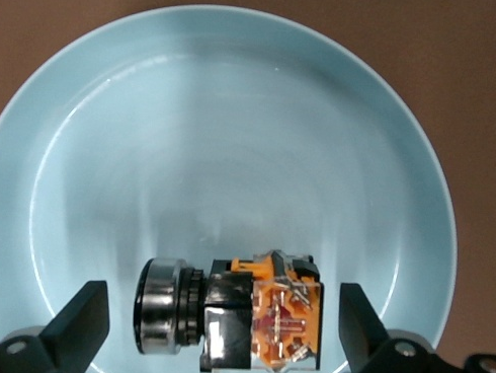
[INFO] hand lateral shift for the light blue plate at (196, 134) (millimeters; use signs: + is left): 10
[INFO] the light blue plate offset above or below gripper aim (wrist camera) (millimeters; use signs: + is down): -71
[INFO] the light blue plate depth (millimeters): 159
